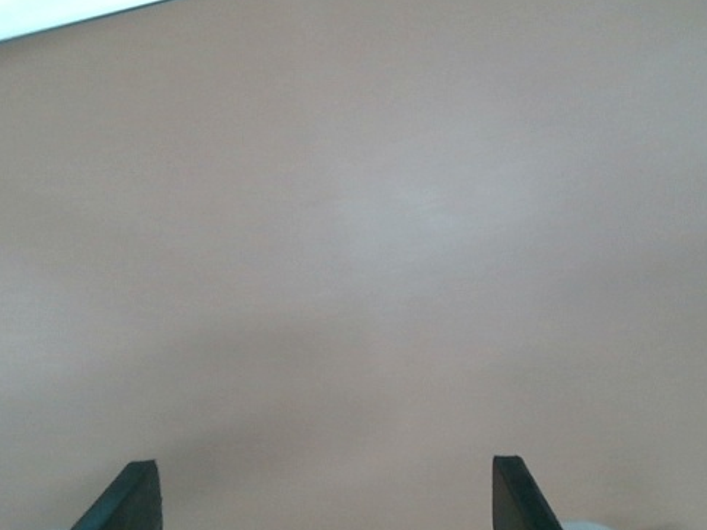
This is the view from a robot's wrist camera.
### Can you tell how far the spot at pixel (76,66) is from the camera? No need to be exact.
0.50 meters

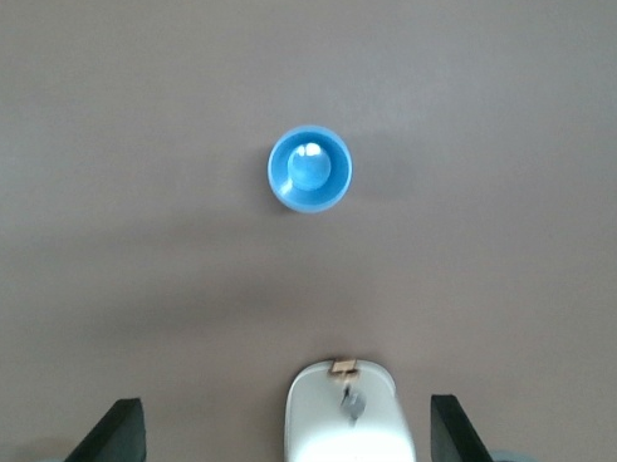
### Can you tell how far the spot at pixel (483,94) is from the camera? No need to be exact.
0.56 meters

